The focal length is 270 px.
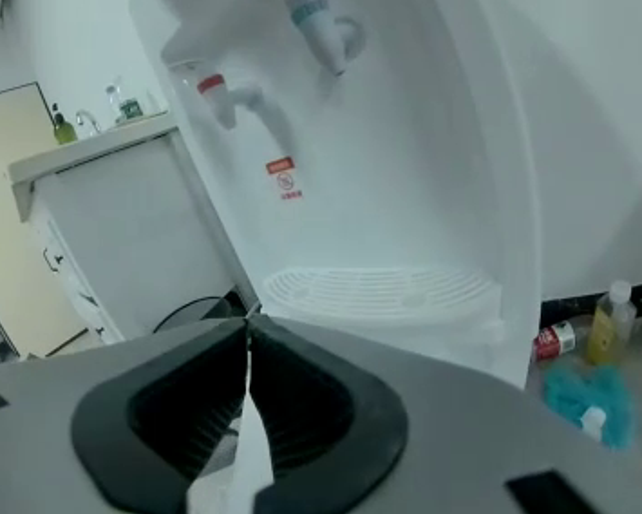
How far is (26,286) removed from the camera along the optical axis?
1.00 m

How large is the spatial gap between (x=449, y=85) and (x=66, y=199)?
0.71 metres

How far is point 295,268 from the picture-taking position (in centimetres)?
32.1

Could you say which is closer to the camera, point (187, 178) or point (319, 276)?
point (319, 276)

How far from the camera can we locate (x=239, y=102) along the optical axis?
0.22 meters

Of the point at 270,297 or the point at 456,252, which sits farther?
the point at 270,297

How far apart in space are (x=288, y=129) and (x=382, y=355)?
20.5 centimetres

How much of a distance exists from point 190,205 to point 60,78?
122.8 centimetres

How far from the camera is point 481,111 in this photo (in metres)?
0.15

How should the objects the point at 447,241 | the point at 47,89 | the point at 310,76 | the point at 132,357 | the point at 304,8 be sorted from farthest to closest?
the point at 47,89 → the point at 447,241 → the point at 310,76 → the point at 304,8 → the point at 132,357

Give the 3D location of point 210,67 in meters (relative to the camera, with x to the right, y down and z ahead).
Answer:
(-0.087, -0.156, 0.177)

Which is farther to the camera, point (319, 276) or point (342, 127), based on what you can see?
point (319, 276)

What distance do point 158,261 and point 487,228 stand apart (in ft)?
2.33

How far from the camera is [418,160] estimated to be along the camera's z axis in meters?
0.20

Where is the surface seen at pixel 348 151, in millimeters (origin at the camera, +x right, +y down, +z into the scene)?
(25, -85, 217)

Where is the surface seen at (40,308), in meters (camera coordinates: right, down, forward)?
(-1.489, 0.406, 1.060)

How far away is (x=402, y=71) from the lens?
0.527 ft

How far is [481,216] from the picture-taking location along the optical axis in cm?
19.8

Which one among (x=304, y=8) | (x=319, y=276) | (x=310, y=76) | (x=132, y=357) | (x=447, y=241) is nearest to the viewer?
(x=132, y=357)

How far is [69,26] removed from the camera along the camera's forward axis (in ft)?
1.92

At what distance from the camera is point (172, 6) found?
0.511ft

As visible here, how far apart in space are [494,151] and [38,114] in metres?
2.25

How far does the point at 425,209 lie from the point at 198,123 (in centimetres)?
23.4
